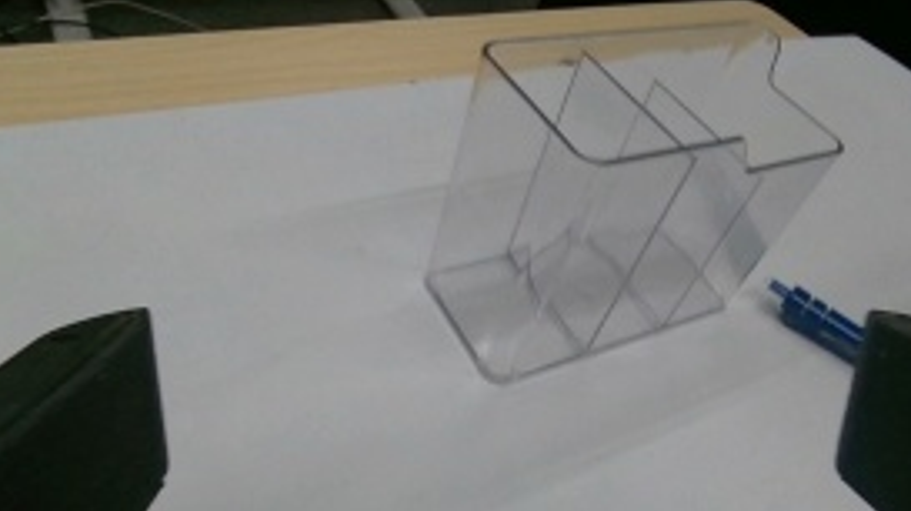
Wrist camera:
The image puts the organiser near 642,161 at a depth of 20 cm.
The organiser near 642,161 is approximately 14 cm in width.
